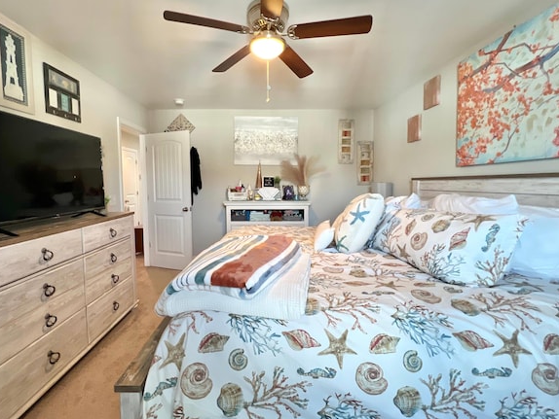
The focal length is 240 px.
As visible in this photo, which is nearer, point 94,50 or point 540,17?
point 540,17

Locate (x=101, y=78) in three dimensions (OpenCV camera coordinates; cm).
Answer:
(-183, -135, 232)

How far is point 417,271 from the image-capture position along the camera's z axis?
4.17ft

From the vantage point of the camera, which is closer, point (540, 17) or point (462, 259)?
point (462, 259)

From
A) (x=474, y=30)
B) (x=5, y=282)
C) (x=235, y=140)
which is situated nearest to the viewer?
(x=5, y=282)

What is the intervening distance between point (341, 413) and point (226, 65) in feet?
6.79

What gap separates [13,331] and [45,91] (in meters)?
1.73

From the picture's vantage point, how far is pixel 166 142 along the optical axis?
10.7 ft

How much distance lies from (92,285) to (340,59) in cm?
269

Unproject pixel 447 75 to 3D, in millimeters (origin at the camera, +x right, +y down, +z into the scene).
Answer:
(1491, -1206, 2203)

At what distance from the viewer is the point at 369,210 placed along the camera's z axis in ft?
5.49

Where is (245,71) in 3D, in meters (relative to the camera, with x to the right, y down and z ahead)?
(-0.34, -1.36, 2.30)

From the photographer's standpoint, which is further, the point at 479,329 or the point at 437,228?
the point at 437,228

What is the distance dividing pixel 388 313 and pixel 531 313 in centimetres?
49

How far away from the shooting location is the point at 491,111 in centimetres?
178

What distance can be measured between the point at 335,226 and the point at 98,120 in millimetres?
2536

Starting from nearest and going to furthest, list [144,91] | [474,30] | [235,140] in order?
[474,30] < [144,91] < [235,140]

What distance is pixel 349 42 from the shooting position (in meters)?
1.86

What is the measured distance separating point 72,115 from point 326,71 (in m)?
2.37

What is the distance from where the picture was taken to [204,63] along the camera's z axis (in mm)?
2123

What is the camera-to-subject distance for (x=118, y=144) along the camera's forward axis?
263 centimetres

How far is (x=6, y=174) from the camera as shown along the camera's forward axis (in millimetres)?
1243

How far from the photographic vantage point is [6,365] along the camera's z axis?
110 centimetres
